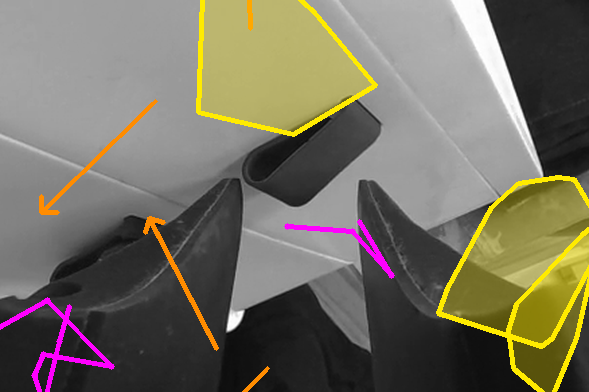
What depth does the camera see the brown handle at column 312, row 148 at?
5 inches

